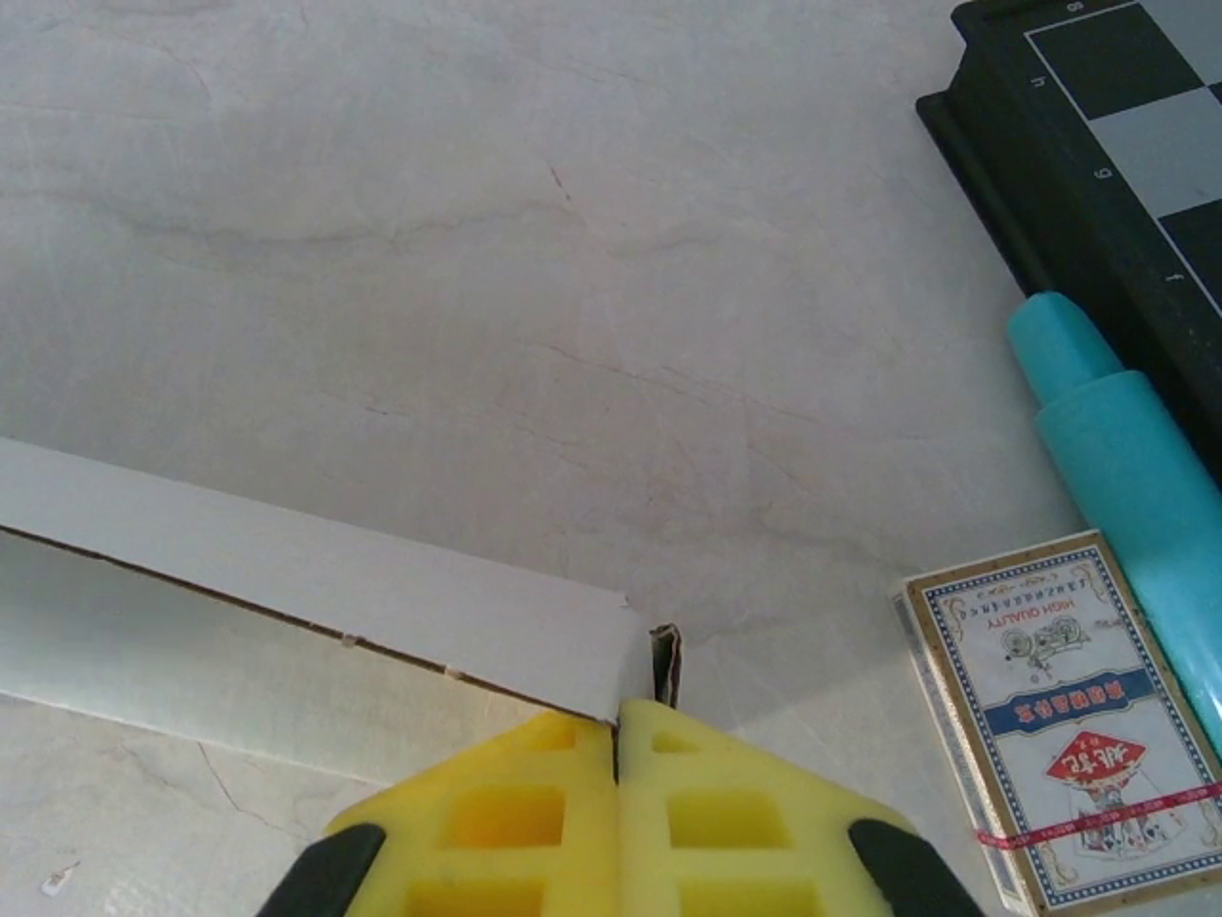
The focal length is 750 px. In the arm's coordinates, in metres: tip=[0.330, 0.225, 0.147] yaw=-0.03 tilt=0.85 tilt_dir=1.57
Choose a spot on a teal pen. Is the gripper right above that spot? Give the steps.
Teal pen: at (1129, 478)
Spot straight below the gripper: (631, 757)
Gap right in the picture ≈ 0.141 m
Gap up in the picture ≈ 0.070 m
Picture right, in the arm's axes = (cos(yaw), sin(yaw)) = (cos(-0.03), sin(-0.03)) = (1.000, -0.030)
Picture up, in the arm's axes = (-sin(yaw), cos(yaw)) = (0.030, 1.000)
Move = gap right × picture right + gap up × picture up = 0.141 × (1.000, -0.030) + 0.070 × (0.030, 1.000) = (0.143, 0.066) m
New position = tip + move = (0.330, 0.225) + (0.143, 0.066) = (0.473, 0.291) m
Length of the move = √(0.143² + 0.066²) = 0.157 m
Lined up (within 0.02 m)? 0.157 ≥ 0.02, so no
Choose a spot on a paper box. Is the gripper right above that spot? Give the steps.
Paper box: at (289, 554)
Spot straight below the gripper: (631, 757)
Gap right in the picture ≈ -0.044 m
Gap up in the picture ≈ 0.025 m
Picture right, in the arm's axes = (cos(yaw), sin(yaw)) = (cos(-0.03), sin(-0.03)) = (1.000, -0.030)
Picture up, in the arm's axes = (-sin(yaw), cos(yaw)) = (0.030, 1.000)
Move = gap right × picture right + gap up × picture up = -0.044 × (1.000, -0.030) + 0.025 × (0.030, 1.000) = (-0.043, 0.026) m
New position = tip + move = (0.330, 0.225) + (-0.043, 0.026) = (0.287, 0.251) m
Length of the move = √((-0.043)² + 0.026²) = 0.050 m
Lined up (within 0.02 m)? 0.050 ≥ 0.02, so no
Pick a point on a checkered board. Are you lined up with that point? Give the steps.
Checkered board: at (1108, 117)
Spot straight below the gripper: (631, 757)
Gap right in the picture ≈ 0.155 m
Gap up in the picture ≈ 0.186 m
Picture right, in the arm's axes = (cos(yaw), sin(yaw)) = (cos(-0.03), sin(-0.03)) = (1.000, -0.030)
Picture up, in the arm's axes = (-sin(yaw), cos(yaw)) = (0.030, 1.000)
Move = gap right × picture right + gap up × picture up = 0.155 × (1.000, -0.030) + 0.186 × (0.030, 1.000) = (0.161, 0.181) m
New position = tip + move = (0.330, 0.225) + (0.161, 0.181) = (0.491, 0.406) m
Length of the move = √(0.161² + 0.181²) = 0.242 m
Lined up (within 0.02 m)? 0.242 ≥ 0.02, so no
